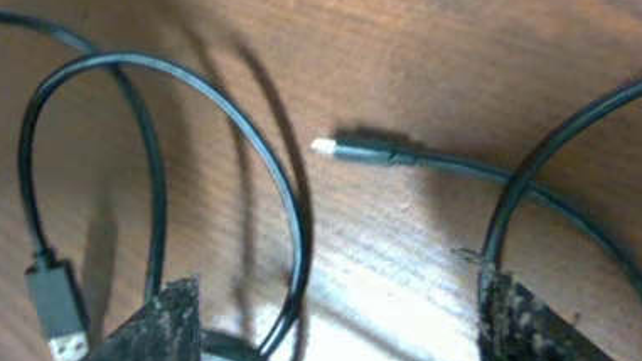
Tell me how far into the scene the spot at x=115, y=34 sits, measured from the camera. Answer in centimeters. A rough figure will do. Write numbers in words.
Twenty-two centimetres.
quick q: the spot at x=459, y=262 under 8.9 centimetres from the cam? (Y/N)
N.
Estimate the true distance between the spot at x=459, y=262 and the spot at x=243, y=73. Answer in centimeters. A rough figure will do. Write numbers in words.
Ten centimetres.
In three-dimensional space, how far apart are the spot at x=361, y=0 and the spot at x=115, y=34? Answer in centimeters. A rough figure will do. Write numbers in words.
Ten centimetres.
